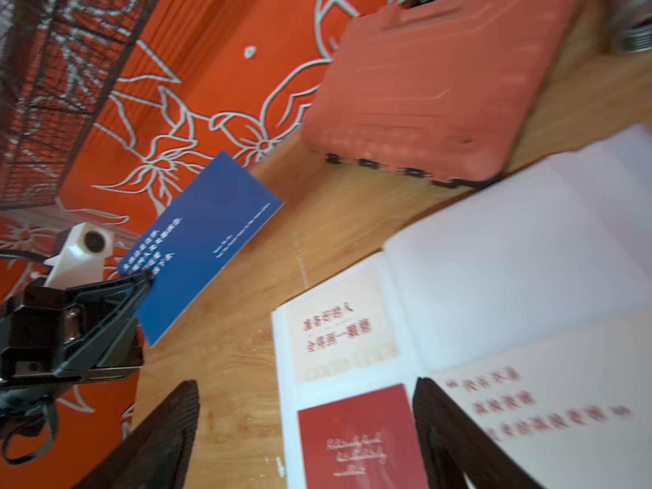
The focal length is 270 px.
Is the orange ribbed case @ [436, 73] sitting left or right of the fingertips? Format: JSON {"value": "right"}
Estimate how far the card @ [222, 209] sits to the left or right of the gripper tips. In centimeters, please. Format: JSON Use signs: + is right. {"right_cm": -8.1}
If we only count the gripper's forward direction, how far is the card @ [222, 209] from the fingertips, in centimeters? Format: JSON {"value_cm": 17.2}
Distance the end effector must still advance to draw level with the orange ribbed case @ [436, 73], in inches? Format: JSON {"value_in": 10.6}
